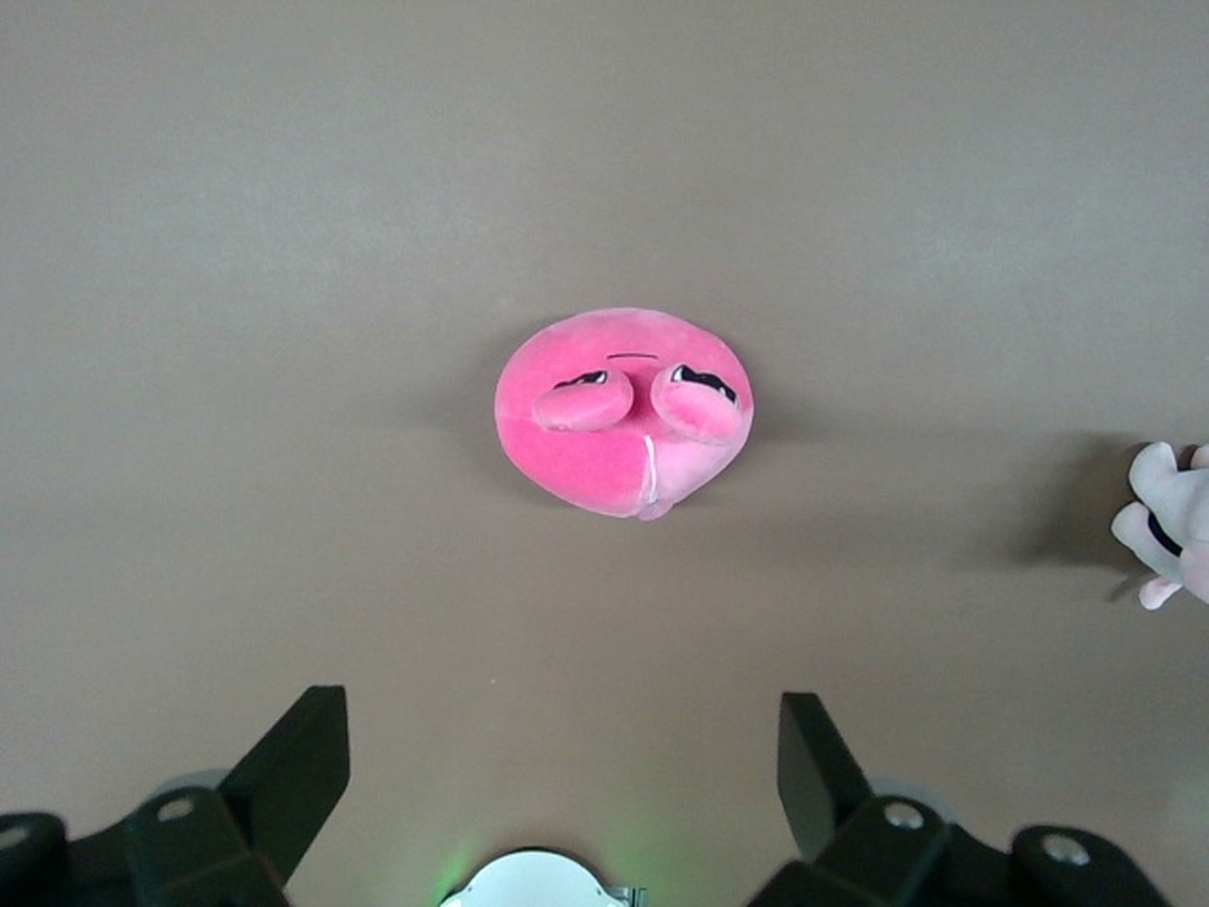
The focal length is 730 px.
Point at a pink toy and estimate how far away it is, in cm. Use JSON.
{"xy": [624, 405], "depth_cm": 43.1}
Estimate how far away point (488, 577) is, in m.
0.64
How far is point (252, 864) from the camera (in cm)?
8.6
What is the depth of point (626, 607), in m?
0.64
